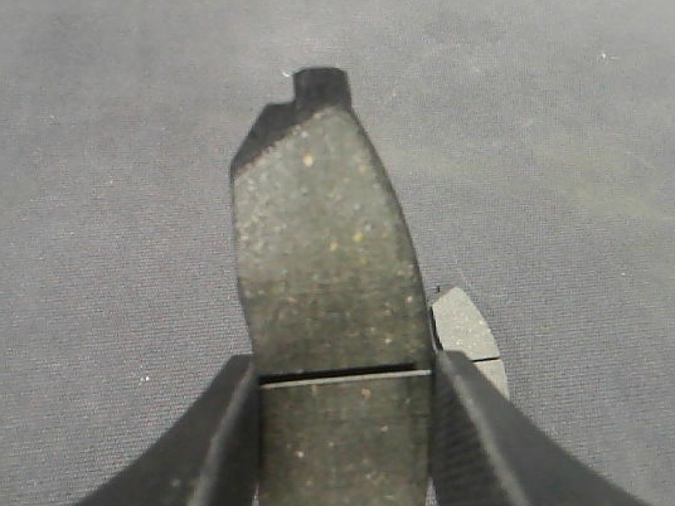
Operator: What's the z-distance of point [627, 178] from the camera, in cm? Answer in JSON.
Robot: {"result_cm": 46.0}
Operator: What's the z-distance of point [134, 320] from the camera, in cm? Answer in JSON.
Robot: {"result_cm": 36.8}
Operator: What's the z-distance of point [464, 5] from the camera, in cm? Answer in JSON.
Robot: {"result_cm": 56.0}
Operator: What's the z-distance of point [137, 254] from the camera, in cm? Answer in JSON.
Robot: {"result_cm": 39.2}
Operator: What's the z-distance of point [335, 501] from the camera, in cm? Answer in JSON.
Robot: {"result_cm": 12.1}
